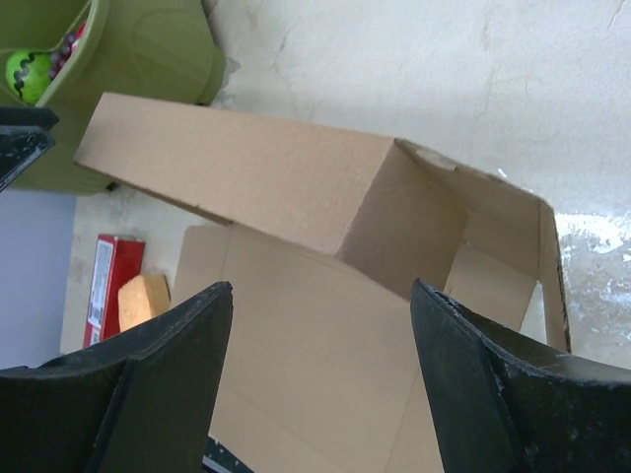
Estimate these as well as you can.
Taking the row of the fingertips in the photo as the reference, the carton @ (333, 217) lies above it.
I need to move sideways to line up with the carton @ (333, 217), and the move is 0.6 cm right.
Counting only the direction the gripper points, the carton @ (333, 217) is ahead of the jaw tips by 3.0 cm.
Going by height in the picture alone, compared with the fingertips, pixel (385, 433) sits lower.
